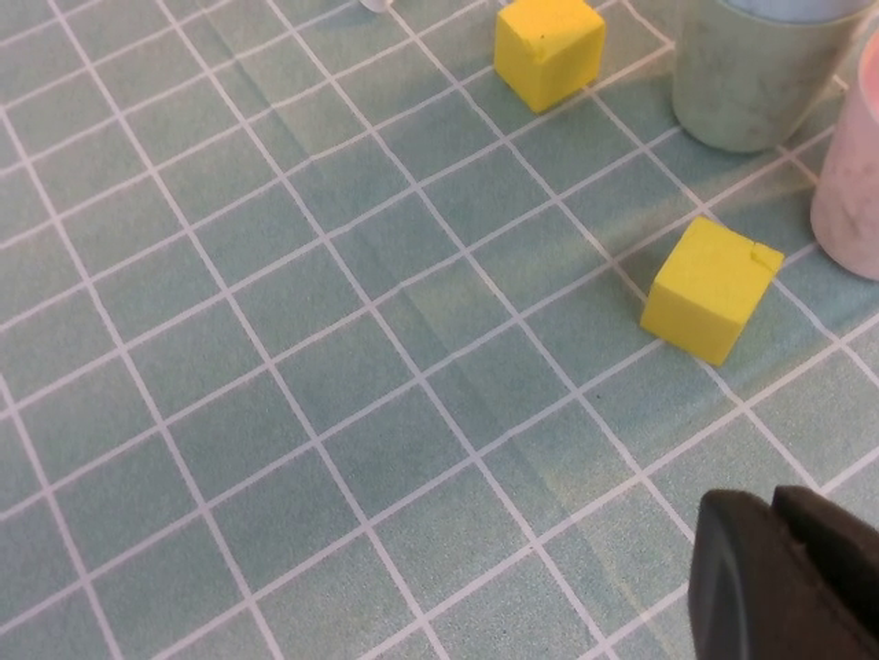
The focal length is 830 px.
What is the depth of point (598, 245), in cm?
35.5
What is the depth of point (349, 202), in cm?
37.2
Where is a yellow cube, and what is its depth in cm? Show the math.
Location: (709, 288)
Edge pixels: (675, 344), (740, 235)
Size in the image = √((740 − 675)² + (344 − 235)²) = 127 px
True size ≈ 4.7 cm
Depth = focal length × true size / size in the image = 830 × 4.7 / 127 = 30.7 cm
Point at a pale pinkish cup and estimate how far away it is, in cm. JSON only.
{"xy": [846, 198], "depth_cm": 31.1}
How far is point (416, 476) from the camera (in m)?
0.314
